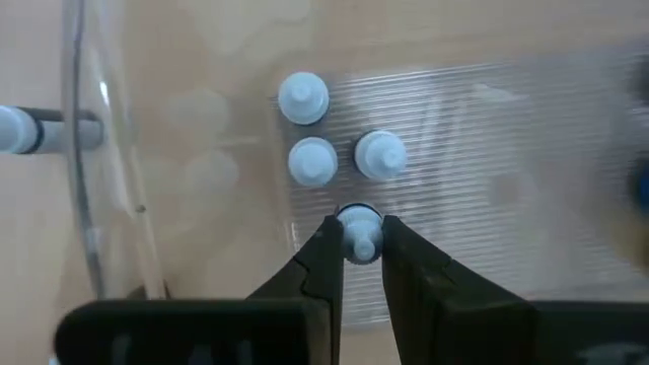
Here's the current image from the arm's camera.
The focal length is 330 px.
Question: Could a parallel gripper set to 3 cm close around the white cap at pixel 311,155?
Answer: Yes

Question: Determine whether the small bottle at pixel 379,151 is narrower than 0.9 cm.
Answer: No

